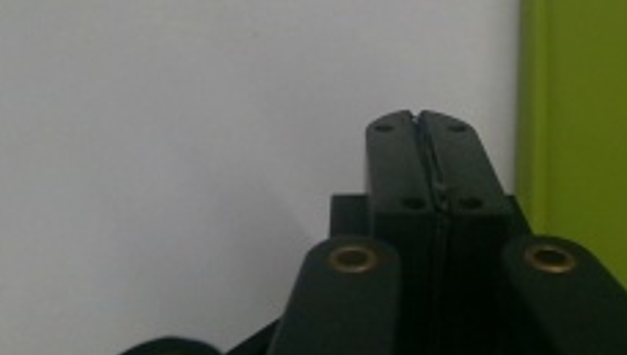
Q1. From where this photo was taken, how far away is point (303, 70)?
A) 0.05 m
B) 0.07 m
C) 0.10 m
D) 0.15 m
A1. D)

Q2. Point (529, 144) is how far from the camera?
A) 0.07 m
B) 0.14 m
A2. B)

Q3. How far off is point (540, 224) from whoever took this picture?
A) 0.18 m
B) 0.12 m
A3. B)

Q4. Guess how far point (127, 133) is from the lens.
A) 0.09 m
B) 0.14 m
A4. B)

